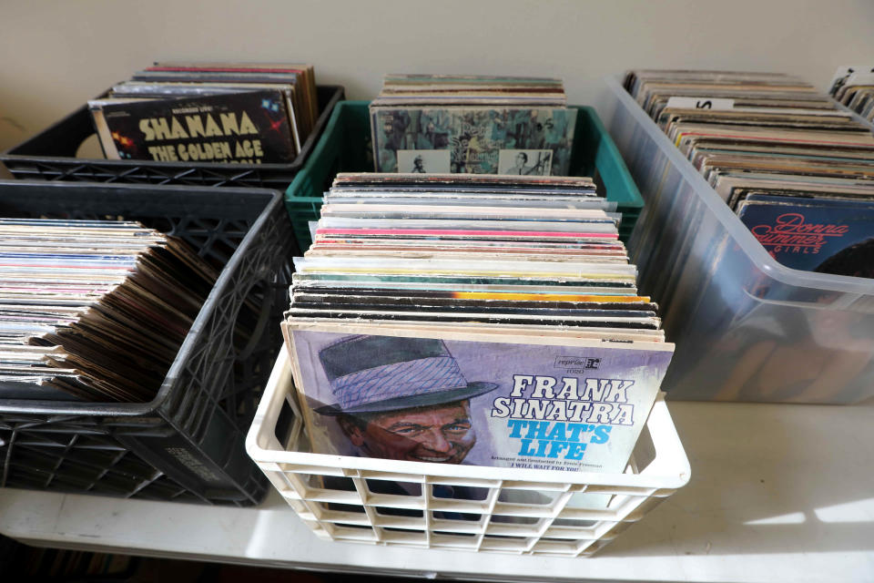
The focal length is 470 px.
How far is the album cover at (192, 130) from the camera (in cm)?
73.7
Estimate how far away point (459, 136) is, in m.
0.748
